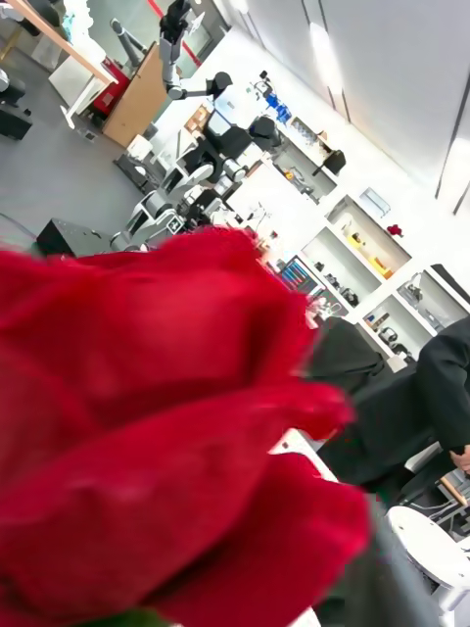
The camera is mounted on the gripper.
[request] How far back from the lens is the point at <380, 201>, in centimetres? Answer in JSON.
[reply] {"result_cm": 513.9}
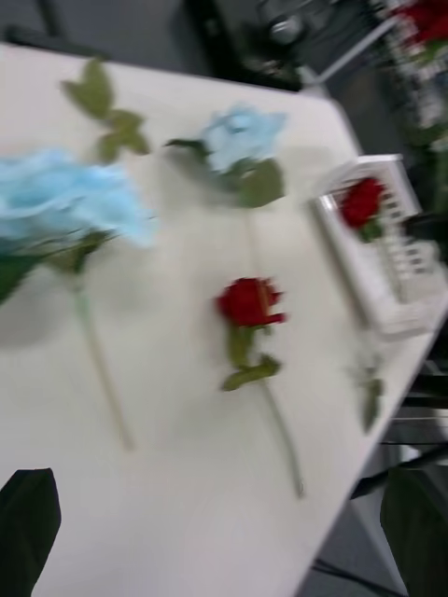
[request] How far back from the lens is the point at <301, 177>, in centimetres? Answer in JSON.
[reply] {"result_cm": 77.0}
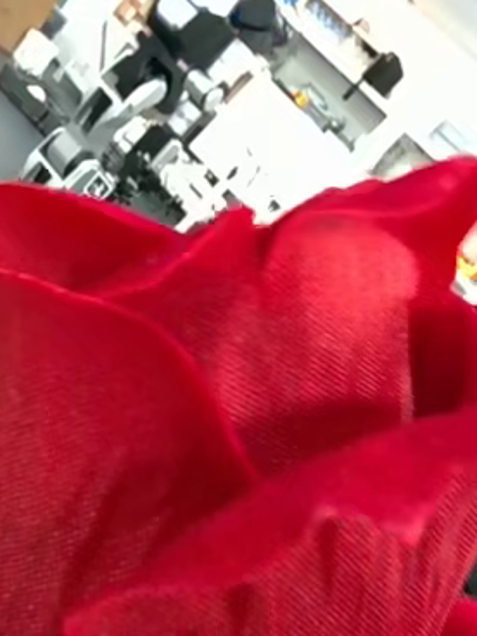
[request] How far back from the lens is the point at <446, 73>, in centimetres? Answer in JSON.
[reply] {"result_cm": 535.8}
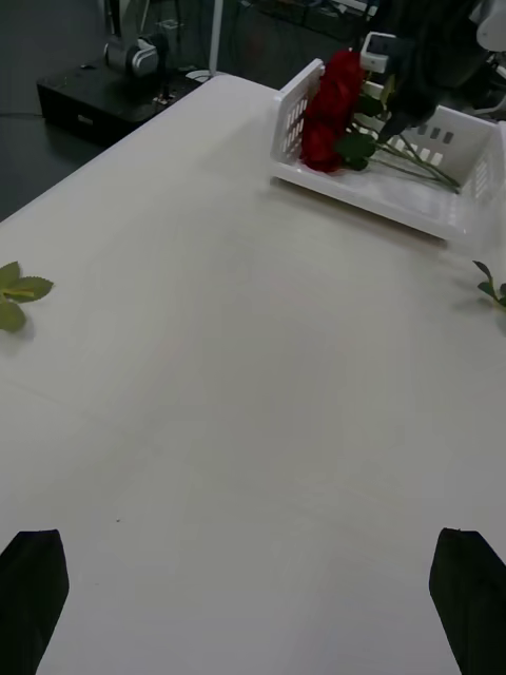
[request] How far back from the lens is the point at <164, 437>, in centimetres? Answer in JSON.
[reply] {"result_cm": 36.9}
